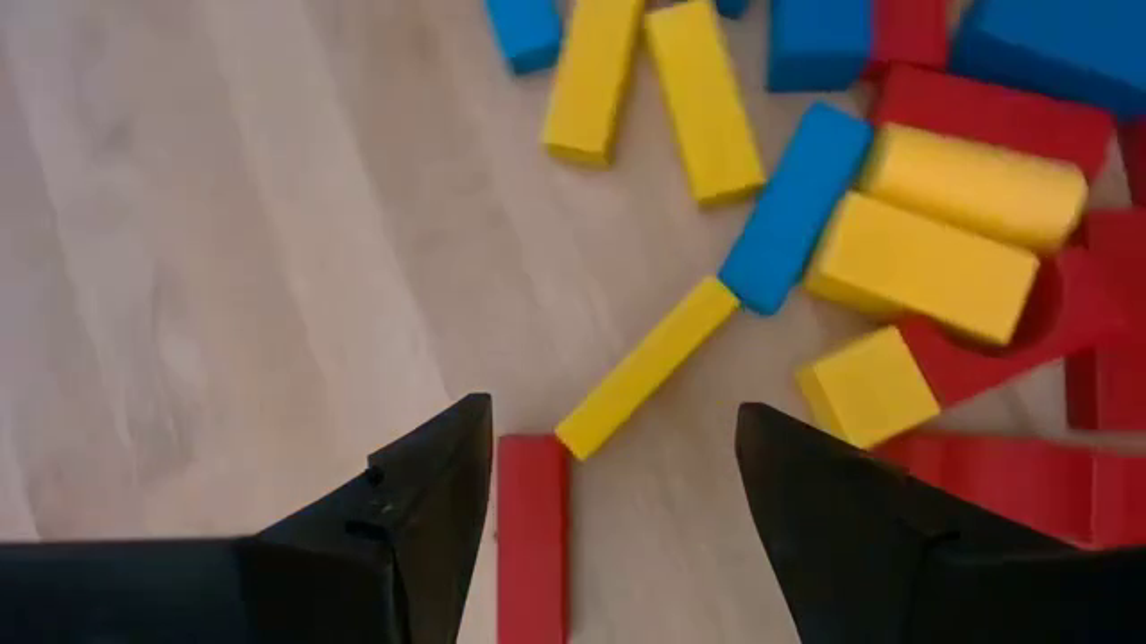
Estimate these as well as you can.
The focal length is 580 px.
Prompt: the small yellow block near (x=1005, y=194) how wide
A rough figure will do.
Response: 28mm.

Prompt: Is the yellow brick near (x=595, y=65) or is the small yellow block near (x=1005, y=194) the farther one from the camera?
Response: The yellow brick.

Prompt: How far is the blue block near (x=821, y=161) from where the picture was taken? A rough figure will do.
Response: 205mm.

